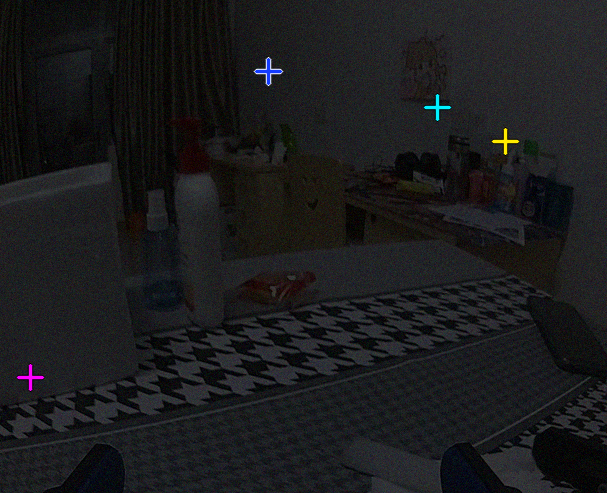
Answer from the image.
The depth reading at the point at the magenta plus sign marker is 22.9 cm.
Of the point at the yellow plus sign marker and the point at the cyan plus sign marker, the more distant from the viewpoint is the point at the cyan plus sign marker.
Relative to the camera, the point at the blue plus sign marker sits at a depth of 290.4 cm.
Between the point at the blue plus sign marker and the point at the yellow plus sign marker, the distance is 222.5 cm.
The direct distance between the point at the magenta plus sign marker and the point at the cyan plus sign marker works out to 159.8 cm.
